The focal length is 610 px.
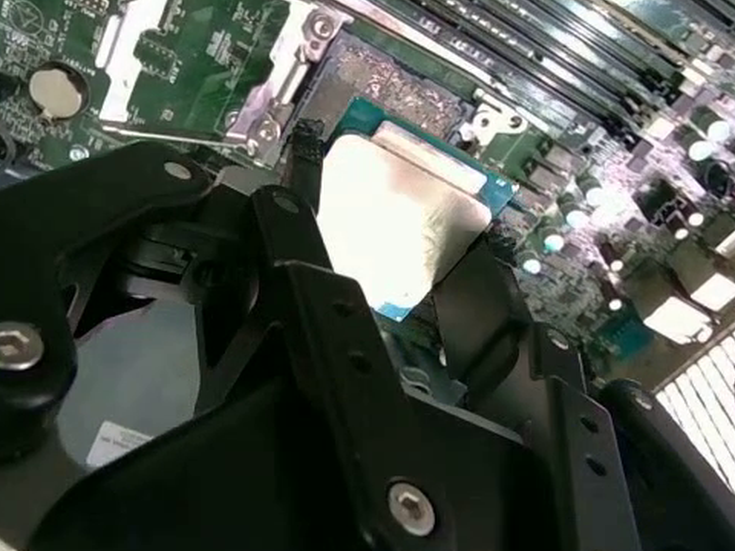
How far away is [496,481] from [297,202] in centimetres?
5.8

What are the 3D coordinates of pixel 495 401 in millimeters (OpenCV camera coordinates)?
(23, 23, 114)

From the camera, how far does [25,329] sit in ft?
0.205

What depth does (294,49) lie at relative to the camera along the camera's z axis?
21.6cm

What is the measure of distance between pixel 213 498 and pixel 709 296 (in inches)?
9.60

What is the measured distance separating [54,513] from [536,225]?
236mm

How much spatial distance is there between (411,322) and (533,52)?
134 millimetres

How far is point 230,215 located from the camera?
0.108 m

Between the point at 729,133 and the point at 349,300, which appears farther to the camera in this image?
the point at 729,133

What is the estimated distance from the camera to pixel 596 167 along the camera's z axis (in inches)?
9.76

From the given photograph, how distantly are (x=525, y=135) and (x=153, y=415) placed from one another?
0.566ft

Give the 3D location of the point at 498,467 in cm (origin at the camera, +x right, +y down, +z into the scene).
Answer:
(1.8, 2.6, 8.5)

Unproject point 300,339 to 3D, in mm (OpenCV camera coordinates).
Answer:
(-9, 8, 79)

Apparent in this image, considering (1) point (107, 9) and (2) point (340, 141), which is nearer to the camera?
(2) point (340, 141)

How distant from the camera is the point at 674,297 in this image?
0.251 metres

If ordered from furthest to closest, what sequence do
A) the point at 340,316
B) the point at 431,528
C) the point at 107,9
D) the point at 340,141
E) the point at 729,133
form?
1. the point at 729,133
2. the point at 107,9
3. the point at 340,141
4. the point at 340,316
5. the point at 431,528

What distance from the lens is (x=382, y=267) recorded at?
0.513ft

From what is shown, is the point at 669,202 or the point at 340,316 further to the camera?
the point at 669,202

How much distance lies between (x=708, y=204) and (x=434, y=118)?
0.122 metres

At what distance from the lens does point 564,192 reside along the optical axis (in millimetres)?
254

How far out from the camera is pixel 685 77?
0.693 ft

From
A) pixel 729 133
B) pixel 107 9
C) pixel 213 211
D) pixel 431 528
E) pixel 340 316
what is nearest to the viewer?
pixel 431 528

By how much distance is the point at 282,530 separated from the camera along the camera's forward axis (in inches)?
2.45
